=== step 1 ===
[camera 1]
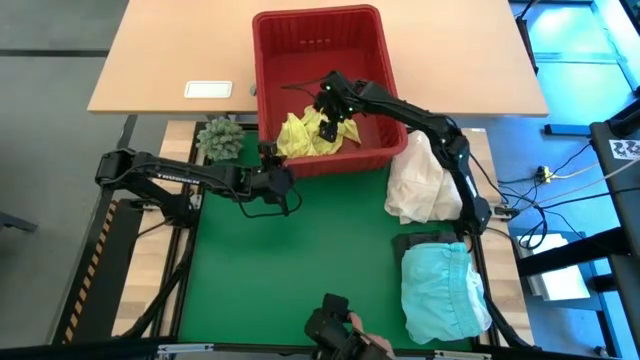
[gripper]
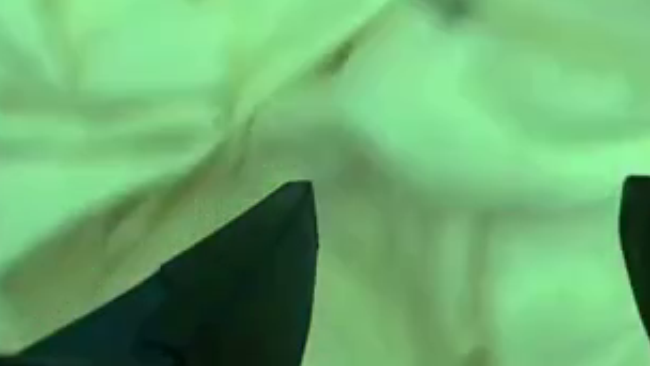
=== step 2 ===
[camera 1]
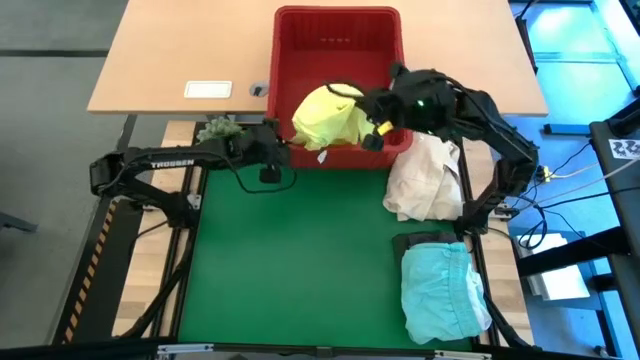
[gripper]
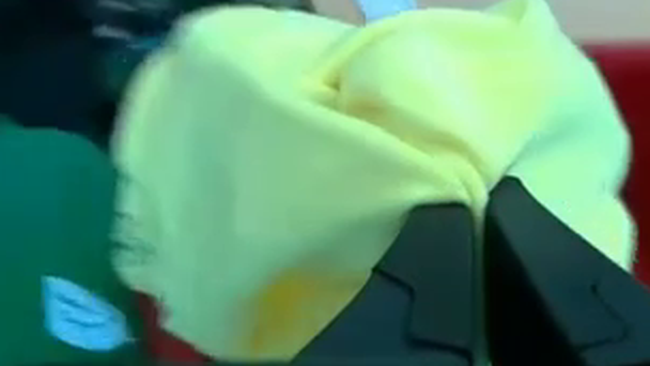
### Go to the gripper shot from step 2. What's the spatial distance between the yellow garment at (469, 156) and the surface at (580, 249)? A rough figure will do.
1in

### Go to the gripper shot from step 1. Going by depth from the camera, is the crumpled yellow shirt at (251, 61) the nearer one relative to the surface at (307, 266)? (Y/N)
N

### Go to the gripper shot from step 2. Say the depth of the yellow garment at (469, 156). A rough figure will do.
4in

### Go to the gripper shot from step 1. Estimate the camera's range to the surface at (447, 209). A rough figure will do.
9in

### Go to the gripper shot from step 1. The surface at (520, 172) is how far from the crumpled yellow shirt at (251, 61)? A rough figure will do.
4in

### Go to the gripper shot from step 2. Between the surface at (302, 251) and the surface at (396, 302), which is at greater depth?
the surface at (302, 251)

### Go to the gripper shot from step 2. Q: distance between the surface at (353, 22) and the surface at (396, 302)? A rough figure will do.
28in

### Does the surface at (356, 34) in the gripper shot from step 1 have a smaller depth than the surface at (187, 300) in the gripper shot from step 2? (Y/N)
N

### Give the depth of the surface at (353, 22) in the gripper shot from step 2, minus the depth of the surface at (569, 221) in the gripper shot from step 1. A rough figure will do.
21in

